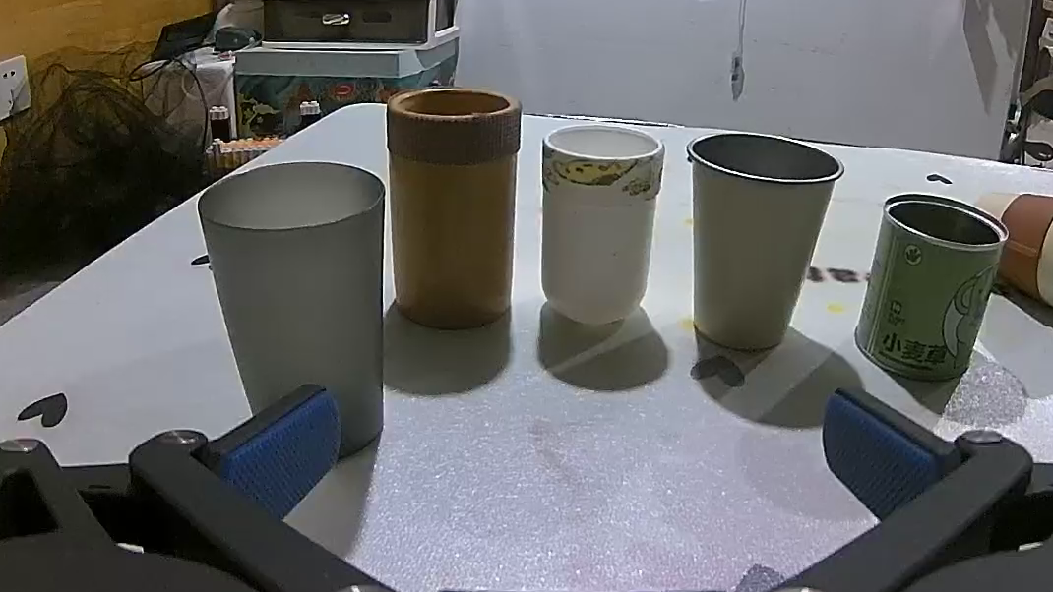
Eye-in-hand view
**If I drag the grey tumbler seen at 295,238 straight away from the grey cup seen at 760,193, which way does it move in the image, left or right?**
left

**If the arm slides the grey cup seen at 760,193 to the right in the image, does that move it toward or away from the grey tumbler seen at 295,238?**
away from

